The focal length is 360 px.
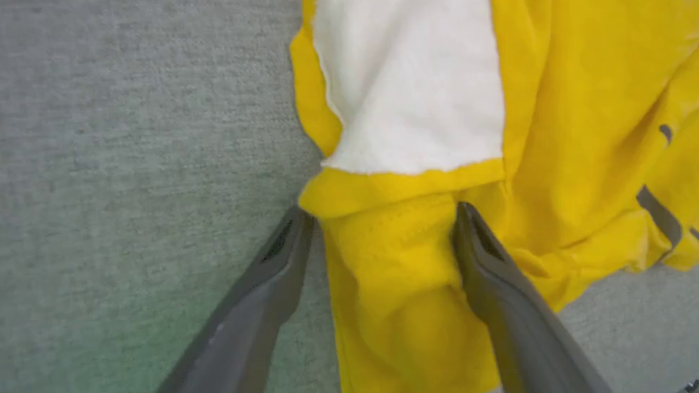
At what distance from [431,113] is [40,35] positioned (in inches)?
3.93

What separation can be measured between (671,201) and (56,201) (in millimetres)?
207

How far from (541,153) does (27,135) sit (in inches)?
5.69

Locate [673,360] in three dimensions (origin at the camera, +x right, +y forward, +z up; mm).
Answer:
(158, 160, -81)

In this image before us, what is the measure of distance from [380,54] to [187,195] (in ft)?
0.210

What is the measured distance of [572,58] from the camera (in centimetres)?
11.2

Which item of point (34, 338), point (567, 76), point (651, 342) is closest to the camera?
point (34, 338)

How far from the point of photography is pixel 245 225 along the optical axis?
97 millimetres

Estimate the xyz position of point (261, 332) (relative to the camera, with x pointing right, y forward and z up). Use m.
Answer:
(-0.018, 0.074, -0.028)

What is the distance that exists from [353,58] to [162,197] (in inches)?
2.46

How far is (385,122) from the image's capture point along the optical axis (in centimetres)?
9.1

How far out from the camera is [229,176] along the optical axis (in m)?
0.096

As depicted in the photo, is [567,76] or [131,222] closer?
[131,222]

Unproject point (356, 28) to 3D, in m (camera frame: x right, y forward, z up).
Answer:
(0.002, 0.098, 0.047)

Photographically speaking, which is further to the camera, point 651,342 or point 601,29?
point 651,342

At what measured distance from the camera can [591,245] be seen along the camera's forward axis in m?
0.120

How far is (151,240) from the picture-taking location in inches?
3.55

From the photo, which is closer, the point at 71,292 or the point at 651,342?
the point at 71,292

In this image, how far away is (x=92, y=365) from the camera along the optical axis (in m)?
0.085

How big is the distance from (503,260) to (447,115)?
0.042 metres

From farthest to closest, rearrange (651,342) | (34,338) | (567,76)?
(651,342)
(567,76)
(34,338)

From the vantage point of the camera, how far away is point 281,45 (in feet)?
0.338

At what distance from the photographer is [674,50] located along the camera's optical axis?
111 mm
